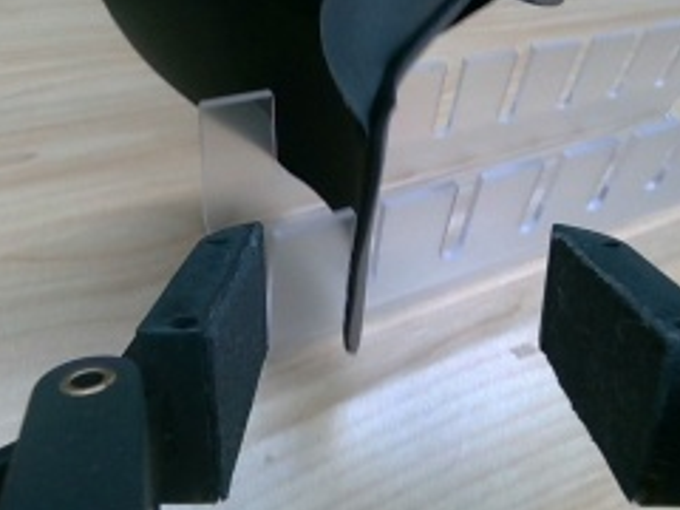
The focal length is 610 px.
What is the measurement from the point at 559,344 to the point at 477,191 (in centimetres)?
11.5

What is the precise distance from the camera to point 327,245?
0.192 m

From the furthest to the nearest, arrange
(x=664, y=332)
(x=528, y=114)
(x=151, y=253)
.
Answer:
(x=528, y=114)
(x=151, y=253)
(x=664, y=332)

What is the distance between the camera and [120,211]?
0.262m

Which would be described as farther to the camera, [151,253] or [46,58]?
[46,58]

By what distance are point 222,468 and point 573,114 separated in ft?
0.991

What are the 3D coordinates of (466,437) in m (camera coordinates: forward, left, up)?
(0.215, -0.044, -0.064)

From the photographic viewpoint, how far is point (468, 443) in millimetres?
214

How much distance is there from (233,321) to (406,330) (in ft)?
0.538

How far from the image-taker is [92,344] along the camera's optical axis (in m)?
0.219

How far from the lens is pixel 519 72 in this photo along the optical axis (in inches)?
11.32

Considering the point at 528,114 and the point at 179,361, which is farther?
the point at 528,114

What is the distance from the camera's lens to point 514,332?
0.247 metres

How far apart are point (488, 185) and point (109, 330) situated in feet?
0.476

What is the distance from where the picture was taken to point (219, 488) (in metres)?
0.080

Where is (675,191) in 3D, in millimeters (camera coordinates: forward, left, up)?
(297, -166, 32)

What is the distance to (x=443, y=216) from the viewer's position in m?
0.211

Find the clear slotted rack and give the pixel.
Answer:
(539, 165)
